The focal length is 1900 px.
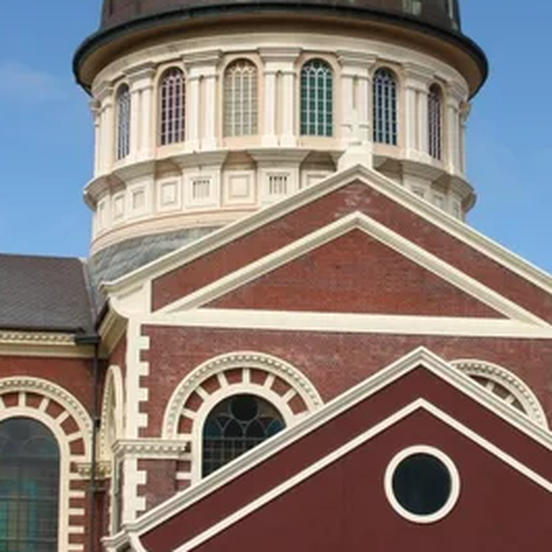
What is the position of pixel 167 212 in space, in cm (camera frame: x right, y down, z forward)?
(-253, -148, 4435)

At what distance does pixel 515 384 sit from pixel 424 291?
8.54 ft

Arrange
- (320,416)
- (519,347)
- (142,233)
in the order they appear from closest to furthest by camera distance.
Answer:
(320,416) → (519,347) → (142,233)

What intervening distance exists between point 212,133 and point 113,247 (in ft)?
12.2

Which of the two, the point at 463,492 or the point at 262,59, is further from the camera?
the point at 262,59

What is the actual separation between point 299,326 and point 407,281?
246cm

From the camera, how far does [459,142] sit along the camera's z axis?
4721 centimetres

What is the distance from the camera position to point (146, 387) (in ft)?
119

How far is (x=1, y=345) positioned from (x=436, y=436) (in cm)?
1279

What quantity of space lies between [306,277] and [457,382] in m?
6.01

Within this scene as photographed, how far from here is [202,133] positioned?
4427 cm

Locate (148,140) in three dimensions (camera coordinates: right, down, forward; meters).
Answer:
(-3.02, -3.22, 45.12)

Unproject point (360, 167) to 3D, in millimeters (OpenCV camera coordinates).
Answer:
(1700, -2204, 38372)

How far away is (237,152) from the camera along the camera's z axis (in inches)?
1725

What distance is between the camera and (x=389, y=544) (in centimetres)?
3151

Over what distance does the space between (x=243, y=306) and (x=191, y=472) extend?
132 inches

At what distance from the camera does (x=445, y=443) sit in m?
31.9

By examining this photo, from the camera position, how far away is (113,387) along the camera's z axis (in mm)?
38975

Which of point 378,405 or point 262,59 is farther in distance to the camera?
point 262,59

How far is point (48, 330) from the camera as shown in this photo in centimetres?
4125

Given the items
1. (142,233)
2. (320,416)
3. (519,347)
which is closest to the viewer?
(320,416)

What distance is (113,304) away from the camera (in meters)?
36.3

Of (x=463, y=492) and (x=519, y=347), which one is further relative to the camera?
(x=519, y=347)
